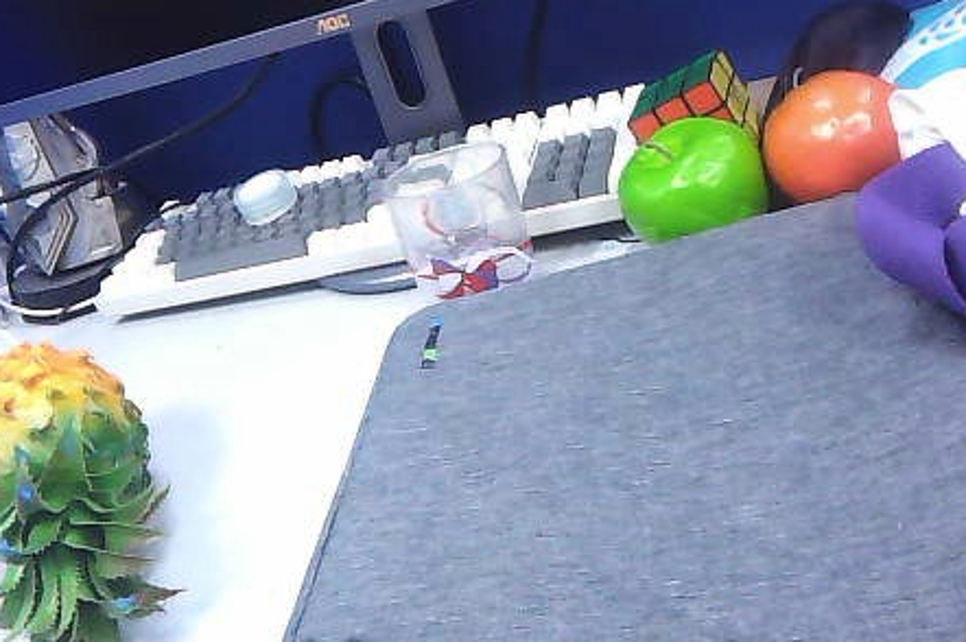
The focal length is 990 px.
Pulling a string tight with the green apple as the anchor and the pineapple as the far end, which way does it stretch in the image, right or left? left
If the green apple slid into the pineapple, which way would the pineapple get knocked from the camera's view, left or right? left
Sweeping upward from the bottom border of the picture, would the pineapple be reached after the green apple? no
Does the part of the keyboard at (197, 254) lie within pixel columns 0 to width / 2? yes
